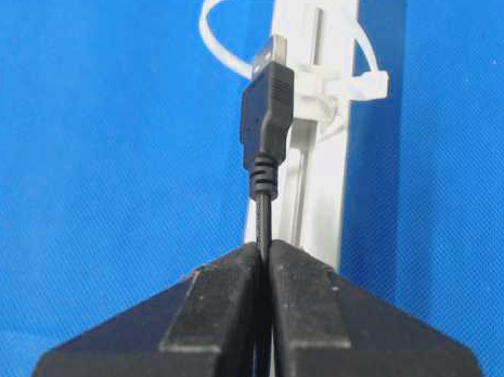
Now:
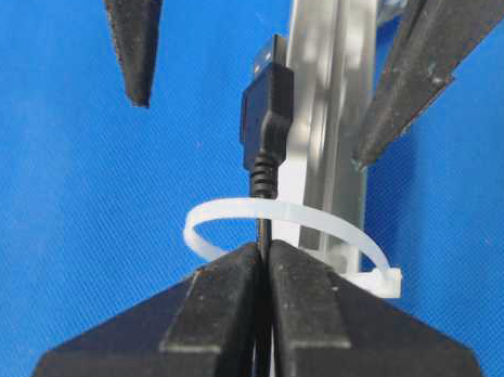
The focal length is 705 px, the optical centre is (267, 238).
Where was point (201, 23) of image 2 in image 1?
out of view
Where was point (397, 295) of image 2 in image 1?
[386, 95]
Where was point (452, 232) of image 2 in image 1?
[437, 73]
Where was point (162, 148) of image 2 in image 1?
[178, 6]
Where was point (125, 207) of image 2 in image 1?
[146, 54]
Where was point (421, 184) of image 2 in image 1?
[409, 35]
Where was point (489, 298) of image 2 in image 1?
[469, 127]
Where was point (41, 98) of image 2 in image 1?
out of view
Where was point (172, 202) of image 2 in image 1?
[188, 49]
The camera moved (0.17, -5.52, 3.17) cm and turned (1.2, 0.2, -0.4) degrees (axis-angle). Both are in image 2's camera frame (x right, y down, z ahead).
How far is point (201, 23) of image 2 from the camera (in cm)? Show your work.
In image 1: out of view, so can't triangulate
Depth ≈ 27.3 cm
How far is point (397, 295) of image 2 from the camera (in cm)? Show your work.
In image 1: (386, 95)
Lens distortion: small
Corrected for the turn = (386, 95) rotated by (-1.2, -0.2, 0.4) degrees = (384, 111)
Shift in y = 111 − 295 = -184 px
Pixels from centre = 111 − 238 = -127 px
Depth = (focal length × move down − pixels from centre × move ahead) ÷ shift = (705 × (-5.52) − (-127) × 3.17) ÷ (-184) = (-3891.6 − (-402.59)) ÷ (-184) = -3489.01 ÷ (-184) = 19.0 cm
